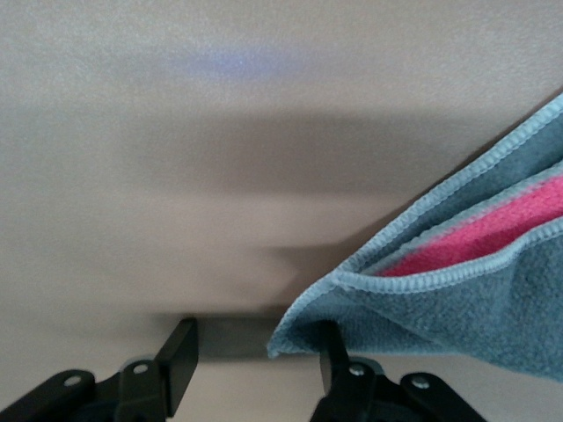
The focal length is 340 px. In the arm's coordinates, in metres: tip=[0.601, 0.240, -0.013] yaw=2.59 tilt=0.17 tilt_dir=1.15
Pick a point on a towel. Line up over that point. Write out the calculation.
Towel: pixel (462, 276)
Spot straight below the gripper: (261, 336)
Gap right in the image ≈ 0.066 m
Gap up in the image ≈ 0.053 m
Image right, in the arm's axes = (cos(yaw), sin(yaw)) = (cos(2.59), sin(2.59)) = (-0.852, 0.524)
Image up, in the arm's axes = (-sin(yaw), cos(yaw)) = (-0.524, -0.852)
Move = gap right · image right + gap up · image up = 0.066 · (-0.852, 0.524) + 0.053 · (-0.524, -0.852) = (-0.084, -0.011) m
New position = tip + move = (0.601, 0.240) + (-0.084, -0.011) = (0.517, 0.229) m
Distance to move = √((-0.084)² + (-0.011)²) = 0.085 m
Lined up before the move (within 0.02 m)? 0.085 ≥ 0.02, so no
